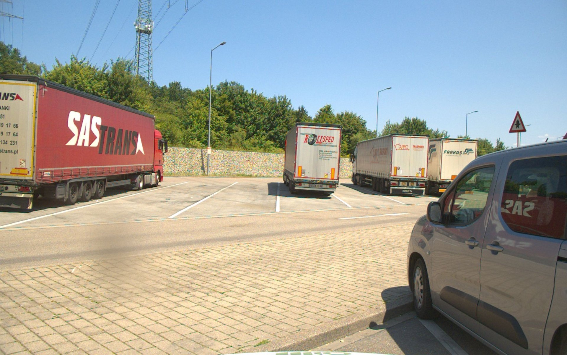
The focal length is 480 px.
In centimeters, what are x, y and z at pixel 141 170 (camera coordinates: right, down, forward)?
(-789, -21, 2561)

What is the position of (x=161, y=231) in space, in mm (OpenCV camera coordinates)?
(-3150, 1342, 11850)

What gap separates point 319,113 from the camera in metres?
70.7

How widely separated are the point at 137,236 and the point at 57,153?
22.7 ft

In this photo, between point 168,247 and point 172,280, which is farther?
point 168,247

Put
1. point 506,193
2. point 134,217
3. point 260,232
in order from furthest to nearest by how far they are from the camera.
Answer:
point 134,217 > point 260,232 > point 506,193

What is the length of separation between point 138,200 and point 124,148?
3.24 m

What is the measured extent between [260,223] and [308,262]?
22.4ft

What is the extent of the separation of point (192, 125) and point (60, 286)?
4649 cm

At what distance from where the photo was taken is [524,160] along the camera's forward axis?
3.57 meters

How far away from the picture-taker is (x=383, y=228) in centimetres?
1204

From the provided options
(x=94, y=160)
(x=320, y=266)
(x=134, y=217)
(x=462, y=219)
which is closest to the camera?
(x=462, y=219)

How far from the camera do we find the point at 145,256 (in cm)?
750

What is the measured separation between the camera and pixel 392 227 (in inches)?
488

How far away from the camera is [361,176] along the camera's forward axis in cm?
4313

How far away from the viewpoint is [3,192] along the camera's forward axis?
14834 millimetres

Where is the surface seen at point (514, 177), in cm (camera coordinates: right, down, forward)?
(172, 2, 363)

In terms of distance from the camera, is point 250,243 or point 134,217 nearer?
point 250,243

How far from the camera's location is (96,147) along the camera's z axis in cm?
1934

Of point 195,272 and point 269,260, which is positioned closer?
point 195,272

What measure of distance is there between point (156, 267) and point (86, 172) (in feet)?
43.2

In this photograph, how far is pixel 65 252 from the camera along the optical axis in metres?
8.52

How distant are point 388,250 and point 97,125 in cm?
1453
